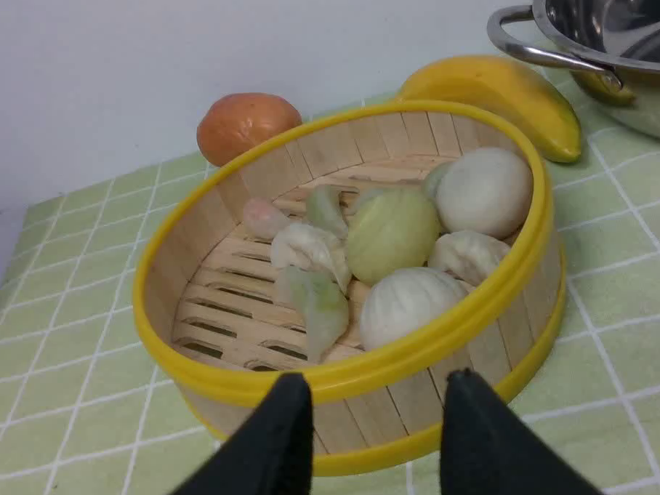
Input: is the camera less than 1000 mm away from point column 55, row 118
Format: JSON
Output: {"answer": true}
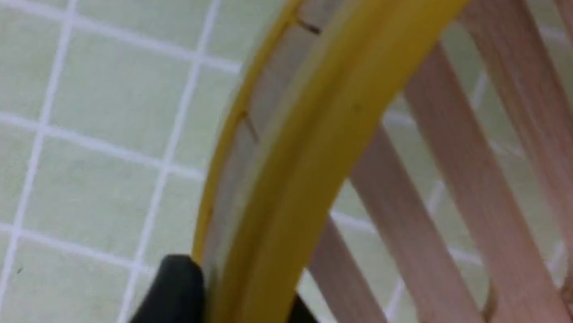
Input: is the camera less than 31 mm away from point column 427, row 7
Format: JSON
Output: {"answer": false}
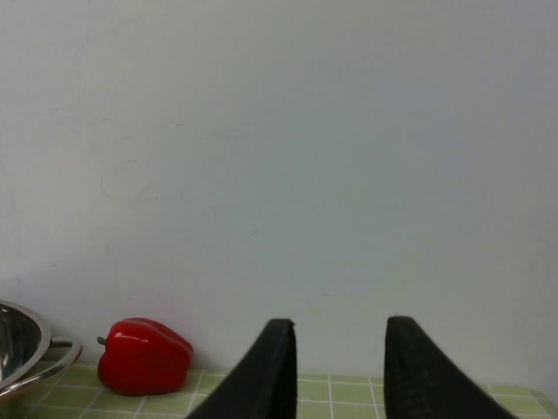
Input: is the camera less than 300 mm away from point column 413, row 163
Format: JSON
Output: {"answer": false}
